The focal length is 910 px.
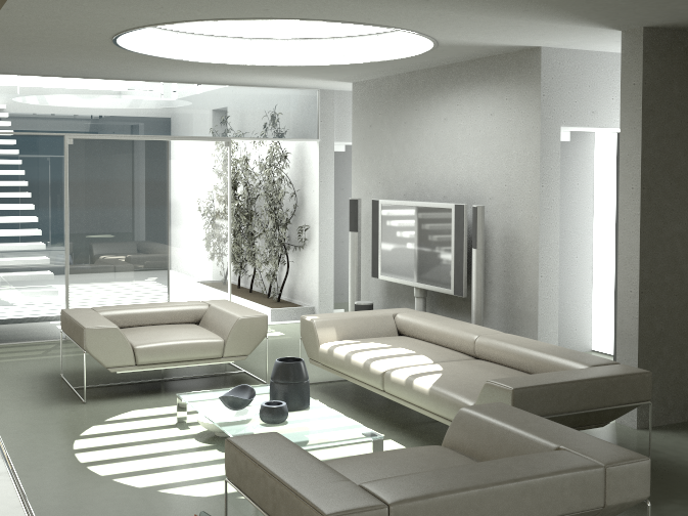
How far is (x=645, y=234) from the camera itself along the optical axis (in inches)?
242

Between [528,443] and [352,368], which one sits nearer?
[528,443]

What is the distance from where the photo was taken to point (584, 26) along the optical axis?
5.96m

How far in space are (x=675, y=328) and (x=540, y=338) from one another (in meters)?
1.11

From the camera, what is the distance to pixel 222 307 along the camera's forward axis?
7744 millimetres

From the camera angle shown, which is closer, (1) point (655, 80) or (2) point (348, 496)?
(2) point (348, 496)

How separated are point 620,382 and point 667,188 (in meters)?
1.63

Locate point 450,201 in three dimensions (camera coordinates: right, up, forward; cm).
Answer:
(95, 51, 812)

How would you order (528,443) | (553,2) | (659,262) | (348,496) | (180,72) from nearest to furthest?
1. (348,496)
2. (528,443)
3. (553,2)
4. (659,262)
5. (180,72)

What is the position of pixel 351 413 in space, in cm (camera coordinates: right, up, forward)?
(5, -111, 659)

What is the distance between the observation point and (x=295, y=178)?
1112 cm

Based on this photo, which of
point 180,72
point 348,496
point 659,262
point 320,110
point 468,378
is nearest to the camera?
point 348,496

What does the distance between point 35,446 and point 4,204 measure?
3.96 m

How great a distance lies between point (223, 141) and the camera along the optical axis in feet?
32.6

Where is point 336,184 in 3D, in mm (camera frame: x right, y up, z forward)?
(-86, 880, 10862)

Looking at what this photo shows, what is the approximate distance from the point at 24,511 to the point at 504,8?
151 inches

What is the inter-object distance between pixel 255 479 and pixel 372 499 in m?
0.61

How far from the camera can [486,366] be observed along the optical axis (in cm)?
618

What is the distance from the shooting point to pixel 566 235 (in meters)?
7.39

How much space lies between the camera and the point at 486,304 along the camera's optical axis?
7.71 meters

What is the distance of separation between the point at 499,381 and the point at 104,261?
5.56 m

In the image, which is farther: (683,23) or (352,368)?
(352,368)

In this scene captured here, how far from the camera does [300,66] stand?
26.9 feet
